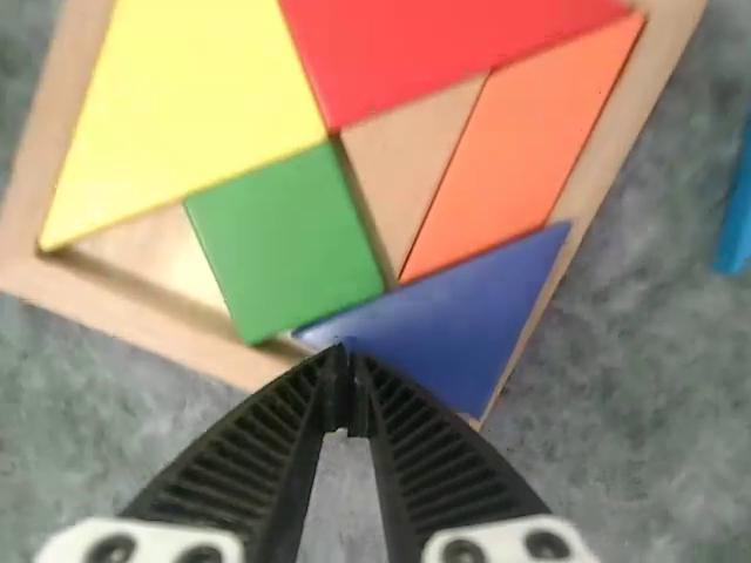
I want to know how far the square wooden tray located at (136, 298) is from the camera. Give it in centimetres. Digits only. 12.4
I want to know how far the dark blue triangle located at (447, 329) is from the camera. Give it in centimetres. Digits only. 12.4
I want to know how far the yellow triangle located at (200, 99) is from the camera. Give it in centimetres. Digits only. 11.4
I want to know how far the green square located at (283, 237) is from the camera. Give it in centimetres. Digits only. 12.0
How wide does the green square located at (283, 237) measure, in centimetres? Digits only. 3.5
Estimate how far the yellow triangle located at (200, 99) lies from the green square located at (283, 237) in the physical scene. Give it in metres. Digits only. 0.034
